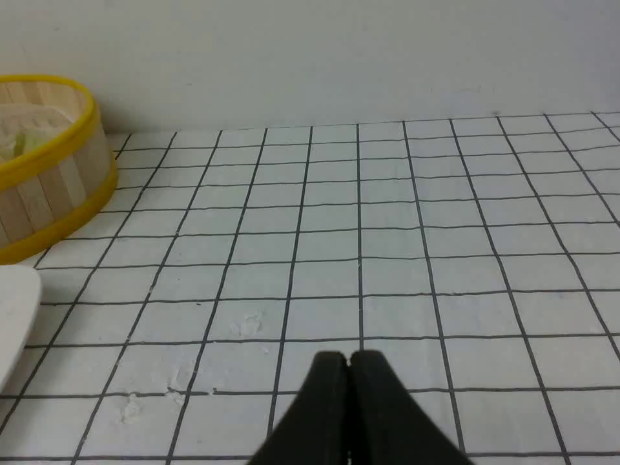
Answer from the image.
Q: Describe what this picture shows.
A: A dark gripper points over a white surface marked with a grid, with a round, yellow-rimmed container and part of a white object at the left edge.
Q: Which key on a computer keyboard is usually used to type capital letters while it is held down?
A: The Shift key
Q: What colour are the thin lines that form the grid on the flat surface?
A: Black
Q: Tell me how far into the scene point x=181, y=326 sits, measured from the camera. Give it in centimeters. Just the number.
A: 36.7
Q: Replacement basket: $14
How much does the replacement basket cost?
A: $14
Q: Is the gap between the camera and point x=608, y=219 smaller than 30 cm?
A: no
